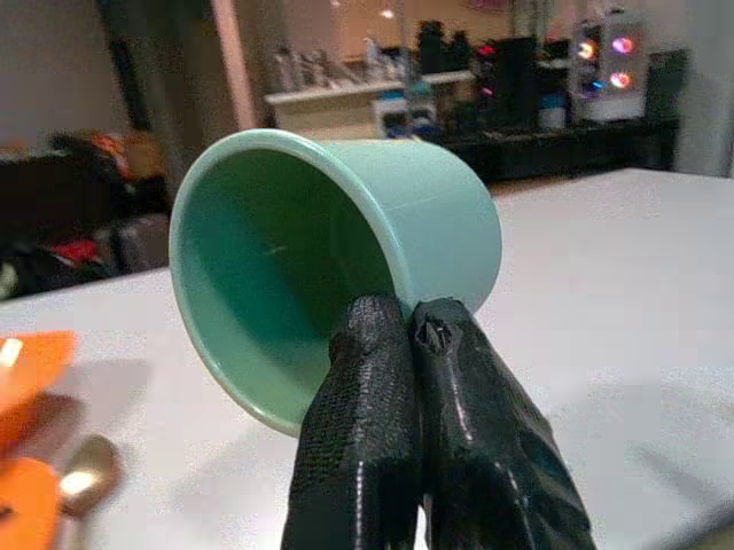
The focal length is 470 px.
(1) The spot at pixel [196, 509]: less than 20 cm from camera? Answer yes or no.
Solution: No.
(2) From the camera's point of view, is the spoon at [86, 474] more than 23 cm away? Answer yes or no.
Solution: Yes.
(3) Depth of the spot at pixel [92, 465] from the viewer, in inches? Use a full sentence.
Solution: Relative to the camera, the spot at pixel [92, 465] sits at a depth of 12.1 in.
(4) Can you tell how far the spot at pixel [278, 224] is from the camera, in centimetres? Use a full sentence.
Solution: The spot at pixel [278, 224] has a depth from the camera of 16.0 cm.
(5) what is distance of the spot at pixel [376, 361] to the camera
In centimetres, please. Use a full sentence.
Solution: Along the camera's viewing axis, the spot at pixel [376, 361] is 6.9 cm out.
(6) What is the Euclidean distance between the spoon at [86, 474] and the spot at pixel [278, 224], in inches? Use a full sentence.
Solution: Taking depth into account, the spoon at [86, 474] and the spot at pixel [278, 224] are 10.1 in apart.
